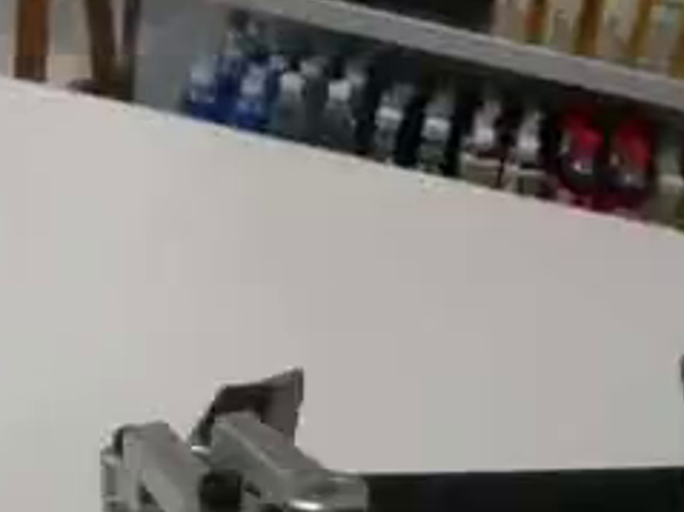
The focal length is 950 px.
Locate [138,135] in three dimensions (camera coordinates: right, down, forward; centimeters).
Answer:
(-13.2, -8.0, 64.7)

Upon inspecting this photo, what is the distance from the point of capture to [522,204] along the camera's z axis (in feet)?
2.082

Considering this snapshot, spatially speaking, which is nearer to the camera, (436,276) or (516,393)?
(516,393)

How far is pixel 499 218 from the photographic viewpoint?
24.01 inches

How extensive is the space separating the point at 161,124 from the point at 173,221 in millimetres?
144

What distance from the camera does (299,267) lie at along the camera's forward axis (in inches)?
20.37

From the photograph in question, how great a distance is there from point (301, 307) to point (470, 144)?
0.945 metres

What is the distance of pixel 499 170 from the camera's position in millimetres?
1390

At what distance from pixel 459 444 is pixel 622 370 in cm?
11.6

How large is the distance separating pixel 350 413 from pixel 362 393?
0.052 ft

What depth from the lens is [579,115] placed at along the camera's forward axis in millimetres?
1450

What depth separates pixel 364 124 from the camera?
1.469 m

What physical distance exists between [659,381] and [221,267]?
9.11 inches

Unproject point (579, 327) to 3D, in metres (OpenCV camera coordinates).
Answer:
(0.127, 0.038, 0.498)

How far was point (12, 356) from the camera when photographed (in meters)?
0.421

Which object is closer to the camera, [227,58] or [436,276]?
[436,276]

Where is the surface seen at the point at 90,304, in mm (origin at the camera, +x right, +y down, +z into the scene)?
(-114, 22, 462)

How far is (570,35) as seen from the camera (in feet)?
4.265

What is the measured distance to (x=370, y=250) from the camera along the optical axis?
54.8cm

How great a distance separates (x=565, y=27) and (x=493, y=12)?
0.108 meters

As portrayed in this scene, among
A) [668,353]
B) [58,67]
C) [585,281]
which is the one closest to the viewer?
[668,353]

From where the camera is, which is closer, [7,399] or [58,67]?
[7,399]

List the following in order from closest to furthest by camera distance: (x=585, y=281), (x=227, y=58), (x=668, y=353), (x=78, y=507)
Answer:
(x=78, y=507)
(x=668, y=353)
(x=585, y=281)
(x=227, y=58)
